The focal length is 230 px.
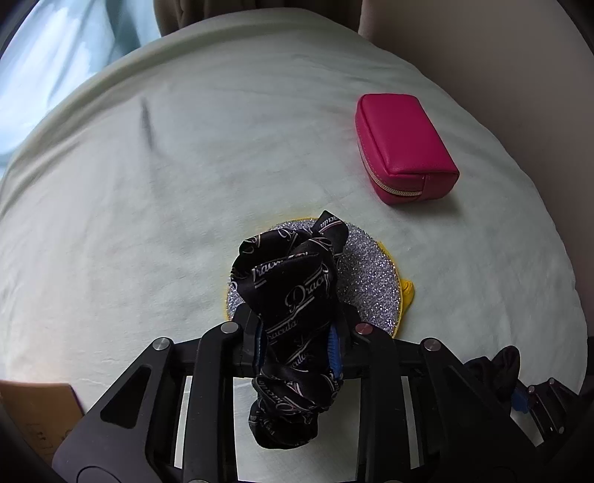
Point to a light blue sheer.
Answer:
(55, 55)

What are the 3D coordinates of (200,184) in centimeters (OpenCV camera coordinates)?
(-7.9, -3.9, 17.1)

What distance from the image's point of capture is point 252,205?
0.535ft

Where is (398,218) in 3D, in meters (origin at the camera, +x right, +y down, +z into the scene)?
(0.078, -0.010, 0.162)

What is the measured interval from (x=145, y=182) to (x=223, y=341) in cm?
17.4

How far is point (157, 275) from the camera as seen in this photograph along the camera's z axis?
0.14 meters

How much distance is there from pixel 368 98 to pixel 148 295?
0.23 m

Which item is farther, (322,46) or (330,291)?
(322,46)

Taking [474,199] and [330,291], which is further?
[474,199]

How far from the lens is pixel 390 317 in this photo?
0.12 metres

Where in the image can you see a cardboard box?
(33, 412)

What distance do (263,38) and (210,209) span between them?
382 millimetres

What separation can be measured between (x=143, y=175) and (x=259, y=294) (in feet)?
0.60

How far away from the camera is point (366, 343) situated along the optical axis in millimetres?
71

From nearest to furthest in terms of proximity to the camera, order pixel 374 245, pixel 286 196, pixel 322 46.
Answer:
pixel 374 245 < pixel 286 196 < pixel 322 46

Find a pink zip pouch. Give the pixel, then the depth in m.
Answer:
[401,145], 0.142 m

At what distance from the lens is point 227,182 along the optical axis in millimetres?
172

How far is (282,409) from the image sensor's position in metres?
0.07

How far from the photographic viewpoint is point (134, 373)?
4.9 cm

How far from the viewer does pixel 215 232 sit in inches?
5.99
